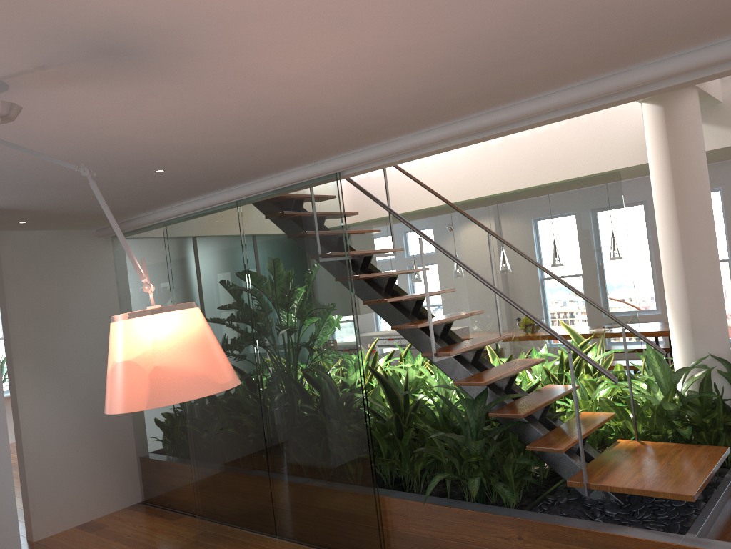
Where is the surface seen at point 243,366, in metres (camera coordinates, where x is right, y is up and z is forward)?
(-0.83, -0.63, 4.34)

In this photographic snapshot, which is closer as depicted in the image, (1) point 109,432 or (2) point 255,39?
(2) point 255,39

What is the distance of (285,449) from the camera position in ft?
13.5

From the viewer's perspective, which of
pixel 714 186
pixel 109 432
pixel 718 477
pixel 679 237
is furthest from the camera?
pixel 714 186

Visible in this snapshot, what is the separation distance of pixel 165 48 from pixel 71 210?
9.40ft

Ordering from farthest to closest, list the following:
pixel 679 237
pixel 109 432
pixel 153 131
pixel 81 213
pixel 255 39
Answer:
pixel 109 432 > pixel 81 213 > pixel 679 237 > pixel 153 131 > pixel 255 39

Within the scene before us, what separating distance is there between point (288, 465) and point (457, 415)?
125cm

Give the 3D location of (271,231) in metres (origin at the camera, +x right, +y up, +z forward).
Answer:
(-0.60, 0.27, 4.06)

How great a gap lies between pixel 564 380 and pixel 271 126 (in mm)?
2956

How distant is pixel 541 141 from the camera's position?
208 inches

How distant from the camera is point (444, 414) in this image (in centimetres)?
405

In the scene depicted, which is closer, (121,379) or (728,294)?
(121,379)

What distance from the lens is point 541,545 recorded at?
10.1 feet

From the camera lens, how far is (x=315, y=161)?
3.60 m

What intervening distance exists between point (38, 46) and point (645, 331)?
6894 mm

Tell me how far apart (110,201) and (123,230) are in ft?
3.51

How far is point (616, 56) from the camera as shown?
2328 mm

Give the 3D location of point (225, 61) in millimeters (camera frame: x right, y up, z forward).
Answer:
(-423, 643, 1917)

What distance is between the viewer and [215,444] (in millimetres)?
4613

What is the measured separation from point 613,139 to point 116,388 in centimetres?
441

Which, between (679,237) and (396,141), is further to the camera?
(679,237)

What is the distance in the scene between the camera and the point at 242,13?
1.61 meters

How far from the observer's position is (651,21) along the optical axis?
2.02 m
